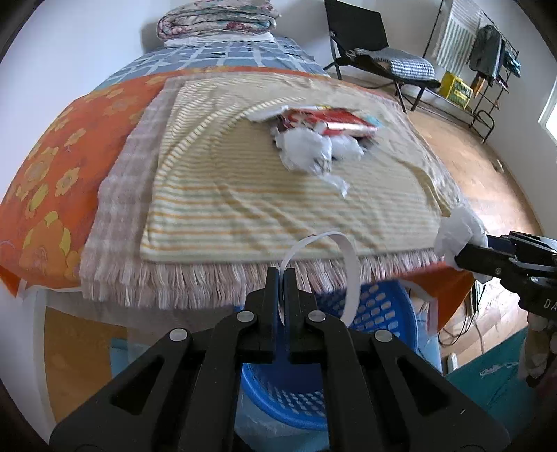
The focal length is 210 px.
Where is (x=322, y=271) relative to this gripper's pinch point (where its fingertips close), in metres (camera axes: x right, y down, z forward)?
(0.043, 0.017, 0.075)

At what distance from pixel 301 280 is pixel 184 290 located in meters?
0.111

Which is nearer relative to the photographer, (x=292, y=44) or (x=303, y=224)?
(x=303, y=224)

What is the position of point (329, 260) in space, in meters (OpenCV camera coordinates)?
(0.051, 0.042, 0.213)

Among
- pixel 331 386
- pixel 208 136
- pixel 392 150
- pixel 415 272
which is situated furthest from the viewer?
pixel 392 150

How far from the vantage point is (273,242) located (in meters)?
0.211

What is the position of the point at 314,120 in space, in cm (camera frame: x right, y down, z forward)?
(4.3, -12.1, 23.9)

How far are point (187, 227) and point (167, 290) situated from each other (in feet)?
0.219

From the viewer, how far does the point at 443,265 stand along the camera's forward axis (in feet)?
0.781

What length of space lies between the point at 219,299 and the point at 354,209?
0.599ft

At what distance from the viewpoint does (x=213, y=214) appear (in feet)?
0.716

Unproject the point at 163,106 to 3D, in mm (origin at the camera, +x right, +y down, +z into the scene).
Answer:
(-226, -221, 333)

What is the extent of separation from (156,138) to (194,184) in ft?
0.438

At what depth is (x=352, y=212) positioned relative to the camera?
249 millimetres

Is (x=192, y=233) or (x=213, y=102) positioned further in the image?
(x=213, y=102)

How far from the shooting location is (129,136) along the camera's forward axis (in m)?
0.276

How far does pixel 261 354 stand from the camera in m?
0.063

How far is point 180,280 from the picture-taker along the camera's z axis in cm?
17.9

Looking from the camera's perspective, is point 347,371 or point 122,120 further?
point 122,120

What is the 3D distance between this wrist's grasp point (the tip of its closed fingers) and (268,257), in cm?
7.1

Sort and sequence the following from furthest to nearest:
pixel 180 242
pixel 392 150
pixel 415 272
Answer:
pixel 392 150, pixel 415 272, pixel 180 242

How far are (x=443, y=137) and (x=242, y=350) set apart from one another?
1.936 m

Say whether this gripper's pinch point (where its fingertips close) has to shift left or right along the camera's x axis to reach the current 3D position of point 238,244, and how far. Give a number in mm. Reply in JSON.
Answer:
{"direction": "left", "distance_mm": 39}

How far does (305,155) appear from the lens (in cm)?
21.7

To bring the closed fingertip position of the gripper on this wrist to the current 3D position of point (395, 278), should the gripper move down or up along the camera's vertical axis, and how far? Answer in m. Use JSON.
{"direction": "down", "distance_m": 0.035}

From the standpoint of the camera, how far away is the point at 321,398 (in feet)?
0.836

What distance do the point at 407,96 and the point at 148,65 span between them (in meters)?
2.092
